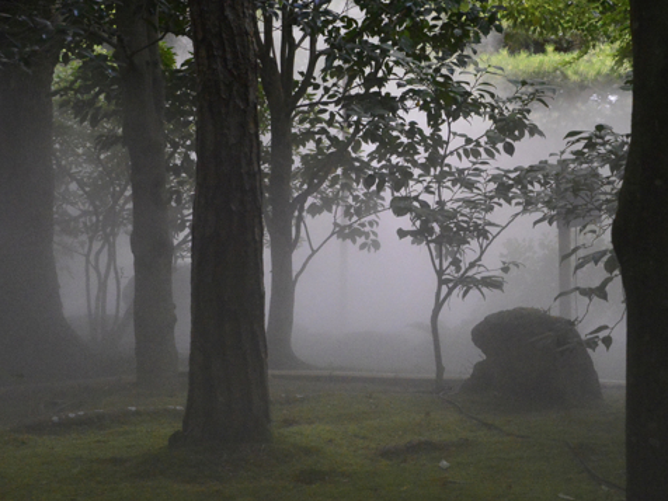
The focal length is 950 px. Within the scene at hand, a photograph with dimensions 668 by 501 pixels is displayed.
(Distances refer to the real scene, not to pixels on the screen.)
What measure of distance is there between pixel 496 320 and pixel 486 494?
2.86 metres

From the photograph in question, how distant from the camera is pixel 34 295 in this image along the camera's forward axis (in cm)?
997

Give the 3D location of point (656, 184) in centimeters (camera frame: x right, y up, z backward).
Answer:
(89, 18, -256)

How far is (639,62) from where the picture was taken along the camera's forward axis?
2607 mm

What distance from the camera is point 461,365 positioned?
15.0 m

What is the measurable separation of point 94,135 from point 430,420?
8.36 metres

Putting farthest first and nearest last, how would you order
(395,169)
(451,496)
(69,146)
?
(69,146)
(395,169)
(451,496)

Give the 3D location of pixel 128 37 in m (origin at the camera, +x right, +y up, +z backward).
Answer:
(-1.59, 1.66, -7.37)

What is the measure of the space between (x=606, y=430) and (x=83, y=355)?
6.19m

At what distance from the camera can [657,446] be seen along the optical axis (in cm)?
260

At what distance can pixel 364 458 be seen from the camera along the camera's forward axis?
5189 millimetres

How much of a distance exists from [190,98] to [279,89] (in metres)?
0.83

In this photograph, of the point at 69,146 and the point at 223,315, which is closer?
the point at 223,315

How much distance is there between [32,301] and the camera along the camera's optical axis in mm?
9949

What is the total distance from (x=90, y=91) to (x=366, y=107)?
342cm

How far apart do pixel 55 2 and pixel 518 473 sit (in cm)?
468

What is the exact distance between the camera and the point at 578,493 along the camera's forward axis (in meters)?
4.53

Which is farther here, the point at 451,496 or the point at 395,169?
the point at 395,169

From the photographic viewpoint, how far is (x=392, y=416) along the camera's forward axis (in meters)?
6.38

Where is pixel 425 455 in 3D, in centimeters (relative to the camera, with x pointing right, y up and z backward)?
(51, -112, -526)

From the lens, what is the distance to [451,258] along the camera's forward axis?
8.72 meters

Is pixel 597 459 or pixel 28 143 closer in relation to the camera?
pixel 597 459

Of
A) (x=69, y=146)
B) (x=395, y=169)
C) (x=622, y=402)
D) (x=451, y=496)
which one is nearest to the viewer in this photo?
(x=451, y=496)
